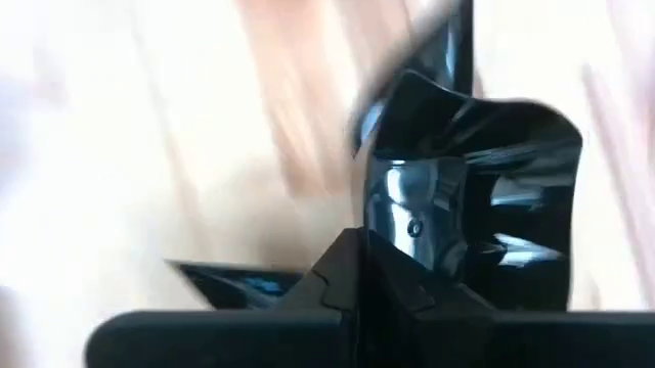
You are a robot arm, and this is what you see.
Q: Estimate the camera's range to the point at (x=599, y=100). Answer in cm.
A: That's 16.7 cm.
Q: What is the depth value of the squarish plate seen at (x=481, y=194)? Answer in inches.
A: It's roughly 5.2 in from the lens.
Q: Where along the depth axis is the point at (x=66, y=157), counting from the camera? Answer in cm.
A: 15.3 cm or so.
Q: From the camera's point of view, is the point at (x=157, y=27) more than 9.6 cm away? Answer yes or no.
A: yes
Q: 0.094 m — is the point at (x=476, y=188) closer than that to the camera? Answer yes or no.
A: no
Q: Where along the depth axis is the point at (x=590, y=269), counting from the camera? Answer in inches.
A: Depth: 6.4 in.
